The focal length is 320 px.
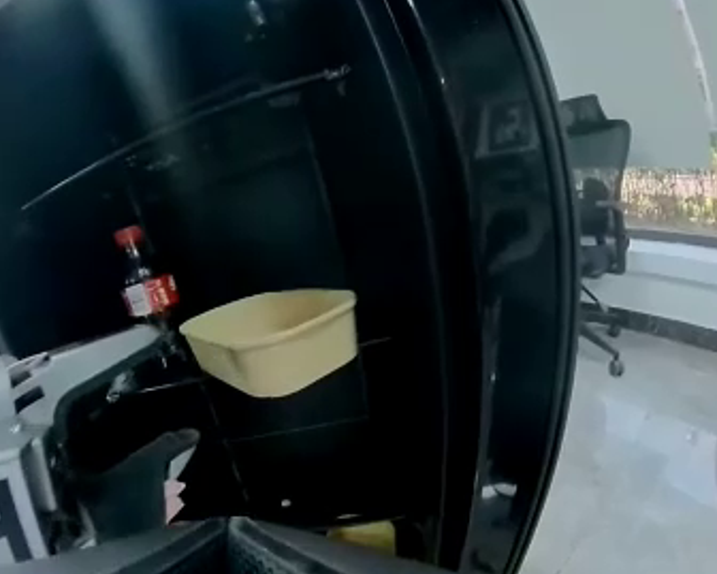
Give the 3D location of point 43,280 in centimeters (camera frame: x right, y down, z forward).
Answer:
(-25.1, -2.2, 18.6)

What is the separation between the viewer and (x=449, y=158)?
0.468 feet

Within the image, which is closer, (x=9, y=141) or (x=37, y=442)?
(x=37, y=442)

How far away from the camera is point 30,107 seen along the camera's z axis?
16.7 centimetres

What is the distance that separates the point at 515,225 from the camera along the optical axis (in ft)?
0.453

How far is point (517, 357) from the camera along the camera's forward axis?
0.498ft

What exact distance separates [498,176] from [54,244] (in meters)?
0.311

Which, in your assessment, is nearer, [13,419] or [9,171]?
[13,419]

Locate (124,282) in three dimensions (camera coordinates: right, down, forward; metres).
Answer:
(-0.222, -0.015, 0.263)

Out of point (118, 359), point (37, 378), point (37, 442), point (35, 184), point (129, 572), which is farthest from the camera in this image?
point (35, 184)

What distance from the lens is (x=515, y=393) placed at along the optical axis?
15.6 centimetres

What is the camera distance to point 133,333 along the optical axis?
14.8cm

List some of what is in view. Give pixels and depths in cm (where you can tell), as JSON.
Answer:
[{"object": "fridge door", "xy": [485, 214], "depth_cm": 13.9}, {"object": "container", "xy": [272, 342]}, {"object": "open black mini fridge", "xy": [188, 86]}]

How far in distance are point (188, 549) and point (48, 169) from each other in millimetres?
308

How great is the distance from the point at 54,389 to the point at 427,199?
20.5 centimetres

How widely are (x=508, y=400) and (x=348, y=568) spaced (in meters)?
0.121

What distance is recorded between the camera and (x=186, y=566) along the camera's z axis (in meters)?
0.054

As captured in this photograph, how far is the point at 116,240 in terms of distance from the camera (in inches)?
10.25
